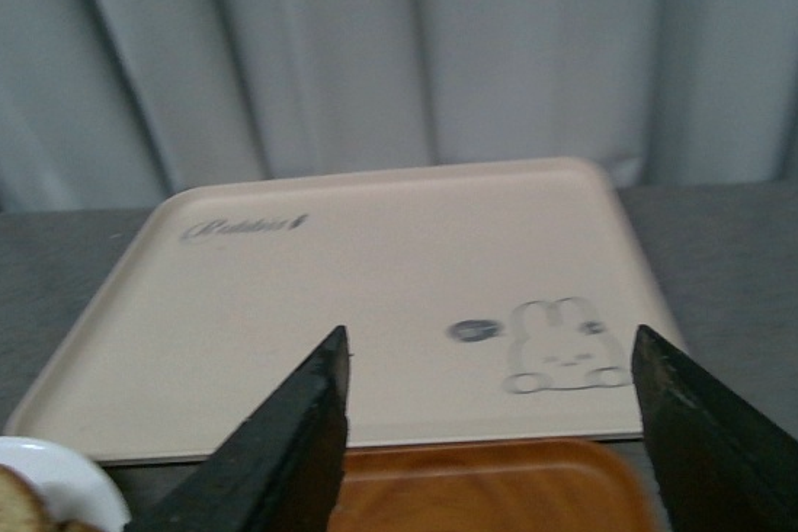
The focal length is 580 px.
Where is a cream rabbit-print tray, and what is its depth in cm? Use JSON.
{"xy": [493, 291], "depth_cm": 39.7}
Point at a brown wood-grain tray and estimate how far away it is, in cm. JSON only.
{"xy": [560, 494], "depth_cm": 27.1}
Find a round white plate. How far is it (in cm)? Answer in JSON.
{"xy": [76, 490], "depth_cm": 26.8}
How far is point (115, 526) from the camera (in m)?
0.249
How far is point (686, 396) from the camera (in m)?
0.080
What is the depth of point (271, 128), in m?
0.492
